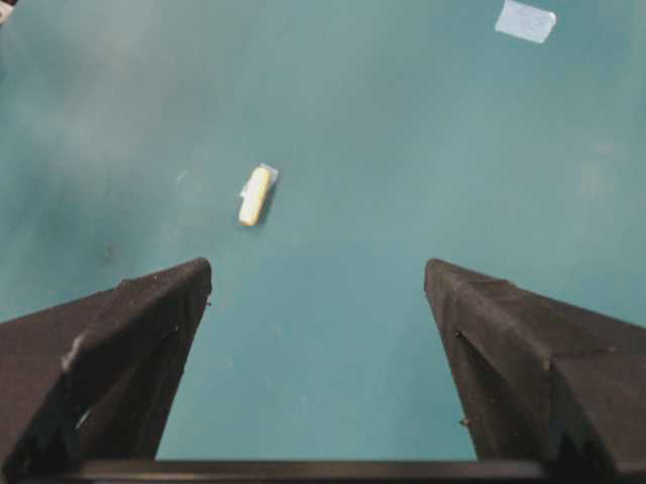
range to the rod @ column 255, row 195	0.29 m.
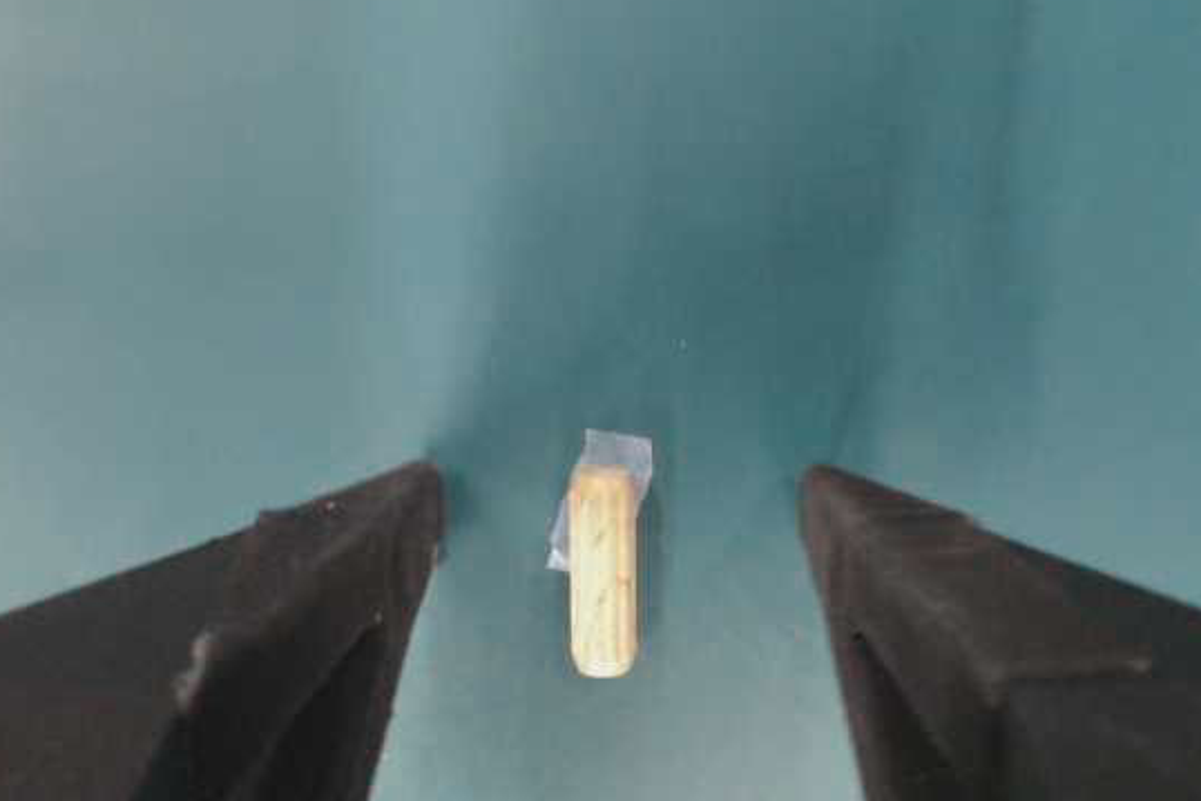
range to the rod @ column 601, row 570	0.18 m.
